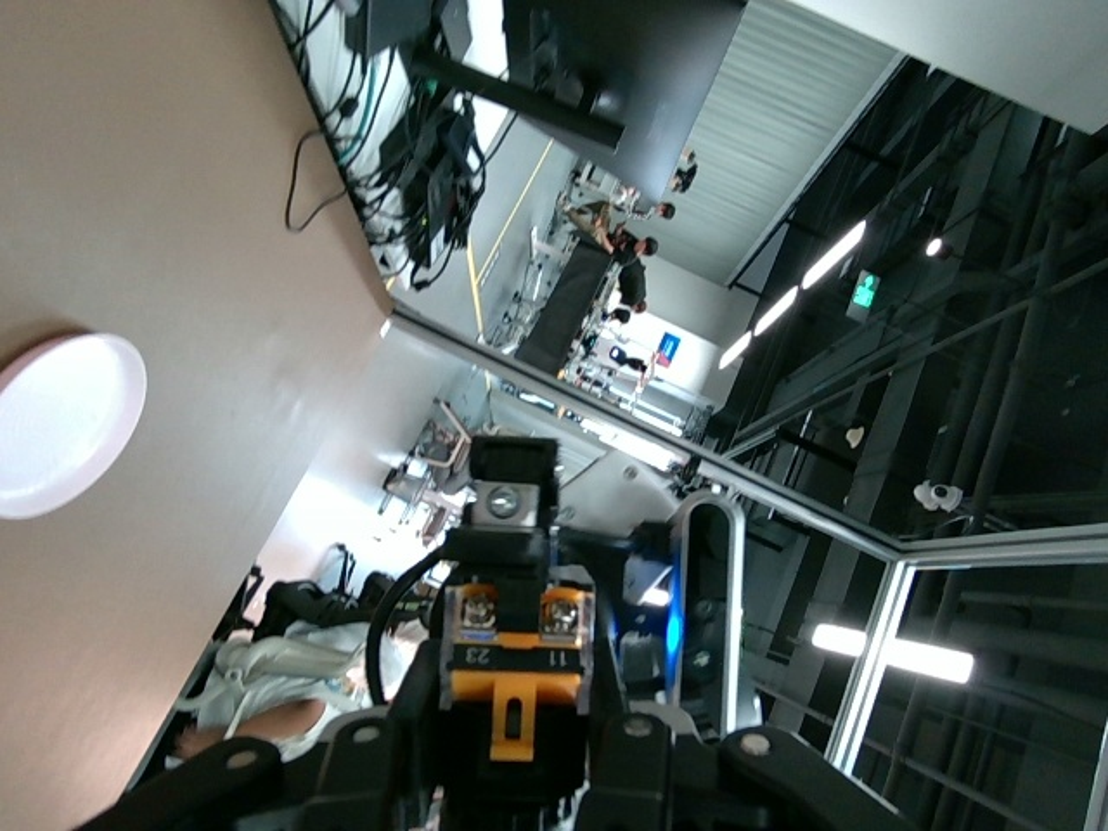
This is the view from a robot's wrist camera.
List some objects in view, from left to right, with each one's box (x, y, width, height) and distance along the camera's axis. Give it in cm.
white round plate: [0, 334, 147, 185]; 62.0 cm
black cable bundle: [282, 0, 234, 291]; 102.0 cm
black monitor: [412, 0, 334, 203]; 96.2 cm

